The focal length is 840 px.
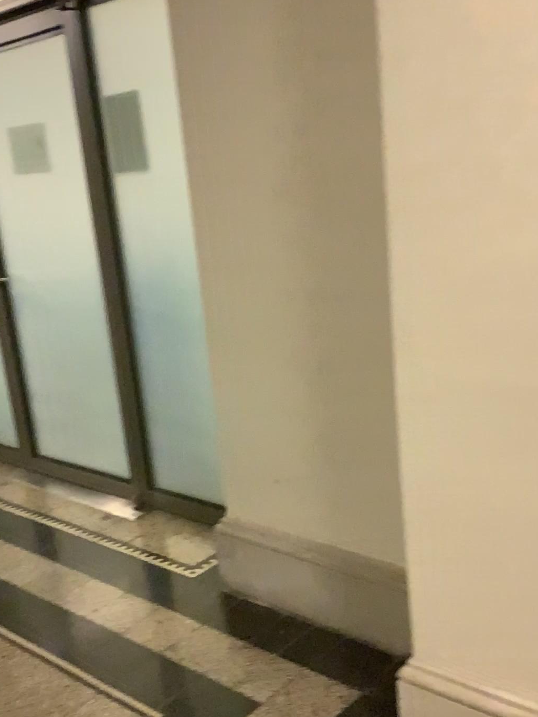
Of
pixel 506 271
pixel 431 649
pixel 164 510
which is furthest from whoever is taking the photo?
pixel 164 510

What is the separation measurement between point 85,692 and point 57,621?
0.45 metres

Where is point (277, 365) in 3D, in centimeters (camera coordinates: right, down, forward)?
(3, 2, 264)

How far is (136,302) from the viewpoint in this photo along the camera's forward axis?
358cm

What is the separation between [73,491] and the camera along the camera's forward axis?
402 centimetres

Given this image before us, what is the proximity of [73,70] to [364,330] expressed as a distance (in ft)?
6.18

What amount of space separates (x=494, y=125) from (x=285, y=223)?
963 mm

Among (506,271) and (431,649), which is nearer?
(506,271)

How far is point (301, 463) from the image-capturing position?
8.93ft

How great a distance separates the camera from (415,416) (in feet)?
6.28

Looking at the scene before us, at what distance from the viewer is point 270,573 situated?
286 cm

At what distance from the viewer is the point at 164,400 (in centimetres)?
361

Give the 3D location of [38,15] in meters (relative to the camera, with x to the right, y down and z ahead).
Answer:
(-0.96, -1.43, 3.49)

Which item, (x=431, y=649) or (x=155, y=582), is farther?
(x=155, y=582)

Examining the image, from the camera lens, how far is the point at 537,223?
1606mm

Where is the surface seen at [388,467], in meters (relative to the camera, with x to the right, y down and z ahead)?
(0.35, 0.32, 2.47)

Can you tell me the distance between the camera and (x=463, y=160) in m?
1.68

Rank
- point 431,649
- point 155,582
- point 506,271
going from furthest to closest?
point 155,582 → point 431,649 → point 506,271

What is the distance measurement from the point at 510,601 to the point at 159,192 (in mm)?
2139

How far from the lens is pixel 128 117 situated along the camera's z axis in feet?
10.9

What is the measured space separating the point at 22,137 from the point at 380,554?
2.53 m

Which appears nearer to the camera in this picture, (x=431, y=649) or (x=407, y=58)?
(x=407, y=58)

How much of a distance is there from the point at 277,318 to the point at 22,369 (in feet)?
7.42
